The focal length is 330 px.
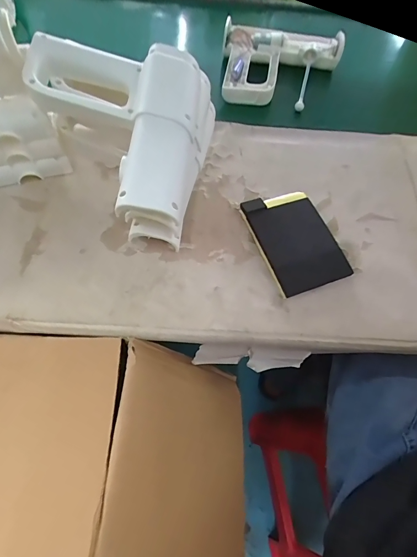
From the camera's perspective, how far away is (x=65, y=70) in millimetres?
363

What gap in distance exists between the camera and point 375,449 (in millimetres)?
411

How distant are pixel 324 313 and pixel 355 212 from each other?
0.532ft

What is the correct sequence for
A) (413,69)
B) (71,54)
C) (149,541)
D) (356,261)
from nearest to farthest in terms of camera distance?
1. (149,541)
2. (71,54)
3. (356,261)
4. (413,69)

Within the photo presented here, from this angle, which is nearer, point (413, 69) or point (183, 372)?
point (183, 372)

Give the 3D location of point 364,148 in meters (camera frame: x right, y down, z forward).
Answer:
(0.241, -0.199, 0.508)

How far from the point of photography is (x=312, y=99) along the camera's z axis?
0.52m

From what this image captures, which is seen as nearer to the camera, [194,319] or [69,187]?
[194,319]

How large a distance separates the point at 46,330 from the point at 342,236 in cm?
37.6

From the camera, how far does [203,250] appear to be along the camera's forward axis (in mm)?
412

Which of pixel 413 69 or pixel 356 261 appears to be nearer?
pixel 356 261

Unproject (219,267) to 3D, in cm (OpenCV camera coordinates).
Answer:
(1.3, -1.3, 40.4)

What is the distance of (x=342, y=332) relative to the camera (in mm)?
375

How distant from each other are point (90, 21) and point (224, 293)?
2.427ft

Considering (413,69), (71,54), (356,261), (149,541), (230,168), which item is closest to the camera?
(149,541)

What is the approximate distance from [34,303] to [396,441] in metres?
0.46

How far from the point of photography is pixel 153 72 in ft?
1.16

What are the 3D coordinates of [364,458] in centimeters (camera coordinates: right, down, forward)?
(19.5, 22.5, 41.3)

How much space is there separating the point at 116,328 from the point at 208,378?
0.15 m

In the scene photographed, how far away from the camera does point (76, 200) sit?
1.399 feet

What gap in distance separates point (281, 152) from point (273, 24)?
0.50 meters

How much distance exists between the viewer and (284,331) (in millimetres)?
373

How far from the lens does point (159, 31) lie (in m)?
0.71
